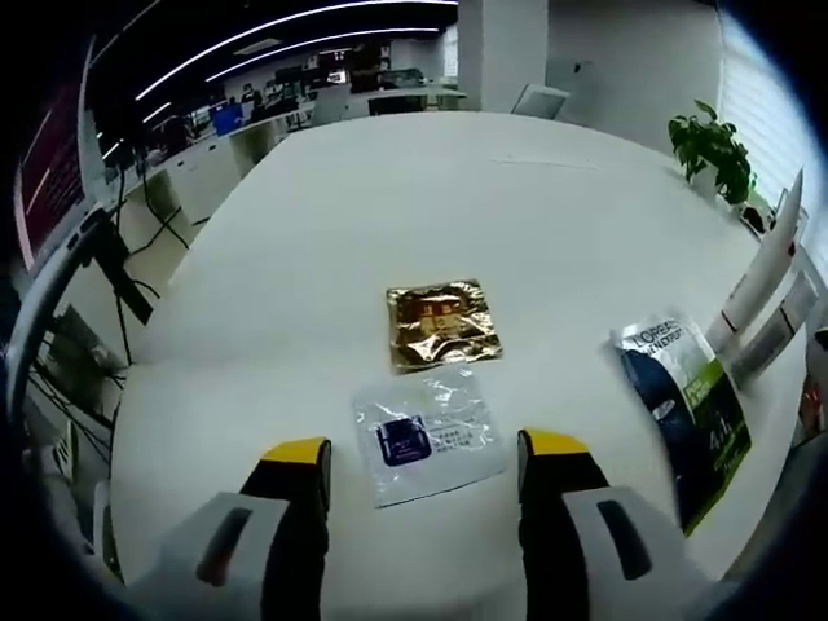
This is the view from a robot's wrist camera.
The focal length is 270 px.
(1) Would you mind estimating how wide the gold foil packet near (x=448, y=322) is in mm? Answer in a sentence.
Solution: The real width of the gold foil packet near (x=448, y=322) is roughly 63 mm.
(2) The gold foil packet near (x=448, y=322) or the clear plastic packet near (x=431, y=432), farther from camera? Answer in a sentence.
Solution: As for the gold foil packet near (x=448, y=322) and the clear plastic packet near (x=431, y=432), the farther away is the gold foil packet.
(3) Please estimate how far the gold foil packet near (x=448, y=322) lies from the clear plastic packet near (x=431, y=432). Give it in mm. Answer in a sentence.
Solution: From the gold foil packet near (x=448, y=322) to the clear plastic packet near (x=431, y=432) it is 69 mm.
